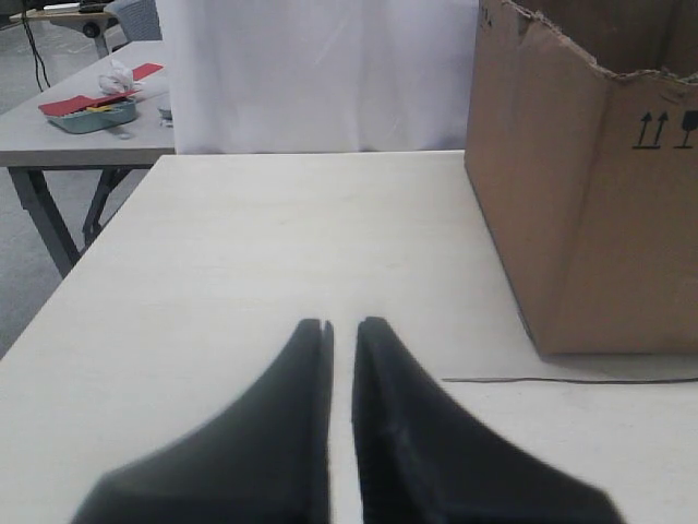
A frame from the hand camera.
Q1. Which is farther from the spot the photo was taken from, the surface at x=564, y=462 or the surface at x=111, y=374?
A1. The surface at x=111, y=374.

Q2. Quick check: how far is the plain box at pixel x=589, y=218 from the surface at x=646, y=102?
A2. 6.8cm.

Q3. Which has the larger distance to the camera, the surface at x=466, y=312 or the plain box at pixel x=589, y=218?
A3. The surface at x=466, y=312.

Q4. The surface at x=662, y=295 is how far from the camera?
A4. 31.9cm.

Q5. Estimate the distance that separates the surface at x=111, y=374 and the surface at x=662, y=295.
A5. 36.5cm.

